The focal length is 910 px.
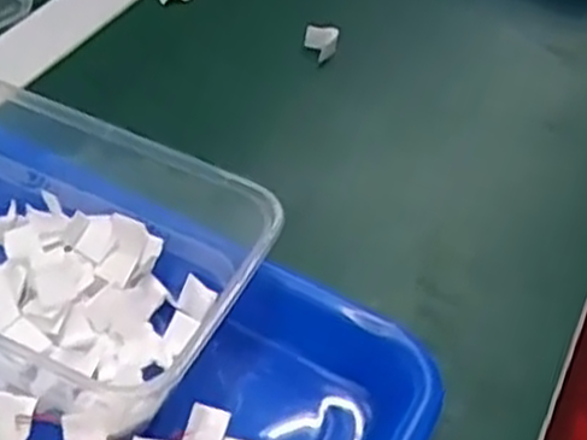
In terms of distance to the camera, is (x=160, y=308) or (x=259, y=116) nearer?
(x=160, y=308)

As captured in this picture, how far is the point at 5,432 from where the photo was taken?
1.001ft

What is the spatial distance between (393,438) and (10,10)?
1.147 feet

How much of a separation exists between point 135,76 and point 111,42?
25mm

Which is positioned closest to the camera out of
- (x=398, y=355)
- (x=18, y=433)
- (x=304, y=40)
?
(x=18, y=433)

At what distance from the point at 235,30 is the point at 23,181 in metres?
0.185

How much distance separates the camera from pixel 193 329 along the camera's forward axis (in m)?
0.356

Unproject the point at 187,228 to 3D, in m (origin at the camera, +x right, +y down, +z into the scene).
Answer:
(-0.044, 0.003, 0.374)

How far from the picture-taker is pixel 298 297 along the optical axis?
0.366 meters

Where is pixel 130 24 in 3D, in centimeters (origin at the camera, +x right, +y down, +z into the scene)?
(-9.7, -11.7, 53.4)

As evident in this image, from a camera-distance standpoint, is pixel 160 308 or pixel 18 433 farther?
pixel 160 308

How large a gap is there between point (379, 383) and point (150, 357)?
0.089 metres

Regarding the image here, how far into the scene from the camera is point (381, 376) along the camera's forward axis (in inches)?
13.96

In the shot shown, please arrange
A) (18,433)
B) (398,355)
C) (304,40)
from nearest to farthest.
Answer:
(18,433) → (398,355) → (304,40)

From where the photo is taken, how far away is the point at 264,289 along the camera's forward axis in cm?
36.9

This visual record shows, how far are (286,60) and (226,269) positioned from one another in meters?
0.189

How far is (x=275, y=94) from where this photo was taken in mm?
529

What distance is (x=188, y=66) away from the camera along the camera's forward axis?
53.2cm

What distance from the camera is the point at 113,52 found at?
531 mm

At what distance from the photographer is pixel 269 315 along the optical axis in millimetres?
371

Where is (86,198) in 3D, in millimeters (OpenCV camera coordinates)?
(-88, -9, 380)

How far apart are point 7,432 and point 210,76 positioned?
279 mm
